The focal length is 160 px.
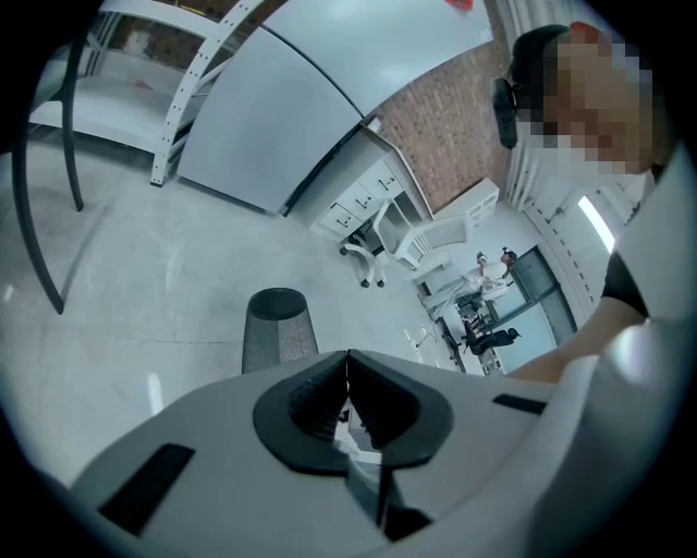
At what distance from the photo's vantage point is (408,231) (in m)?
0.956

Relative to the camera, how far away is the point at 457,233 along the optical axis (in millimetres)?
969

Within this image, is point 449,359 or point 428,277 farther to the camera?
point 428,277

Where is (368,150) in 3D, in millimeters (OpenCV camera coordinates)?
(138, -755, 863)

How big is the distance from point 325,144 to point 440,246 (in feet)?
3.513

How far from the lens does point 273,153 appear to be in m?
0.547

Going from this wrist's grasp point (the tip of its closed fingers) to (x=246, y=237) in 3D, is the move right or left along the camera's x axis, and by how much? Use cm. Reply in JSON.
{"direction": "left", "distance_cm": 45.4}

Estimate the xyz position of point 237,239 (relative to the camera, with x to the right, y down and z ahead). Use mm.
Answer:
(-464, -149, 623)

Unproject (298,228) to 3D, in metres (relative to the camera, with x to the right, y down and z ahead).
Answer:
(-0.304, -0.295, 1.015)

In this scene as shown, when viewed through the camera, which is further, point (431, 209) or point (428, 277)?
point (428, 277)

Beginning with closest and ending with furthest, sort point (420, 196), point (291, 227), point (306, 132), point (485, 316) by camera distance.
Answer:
1. point (306, 132)
2. point (291, 227)
3. point (420, 196)
4. point (485, 316)

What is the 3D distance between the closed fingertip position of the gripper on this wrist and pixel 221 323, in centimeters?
50.7

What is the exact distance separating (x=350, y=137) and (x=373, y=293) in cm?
123.4

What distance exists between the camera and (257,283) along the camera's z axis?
59.5 cm

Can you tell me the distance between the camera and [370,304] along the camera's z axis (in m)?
1.188

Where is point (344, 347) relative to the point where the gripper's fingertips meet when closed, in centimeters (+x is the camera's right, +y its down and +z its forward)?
(-1.5, 30.5, 65.2)

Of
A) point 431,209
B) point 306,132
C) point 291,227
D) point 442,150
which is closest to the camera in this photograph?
point 306,132

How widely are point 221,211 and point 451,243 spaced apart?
146.0 centimetres

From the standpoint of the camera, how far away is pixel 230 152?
469 millimetres

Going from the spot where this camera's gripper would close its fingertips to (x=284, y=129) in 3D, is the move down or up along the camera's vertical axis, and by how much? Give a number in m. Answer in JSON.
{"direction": "up", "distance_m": 0.603}

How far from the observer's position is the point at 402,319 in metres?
1.499

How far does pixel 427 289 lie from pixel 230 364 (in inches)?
136.42

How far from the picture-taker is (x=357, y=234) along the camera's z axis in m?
1.532

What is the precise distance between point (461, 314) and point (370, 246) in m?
2.758

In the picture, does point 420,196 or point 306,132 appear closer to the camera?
point 306,132

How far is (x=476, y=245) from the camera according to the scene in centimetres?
273.1

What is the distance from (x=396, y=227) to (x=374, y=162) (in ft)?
1.378
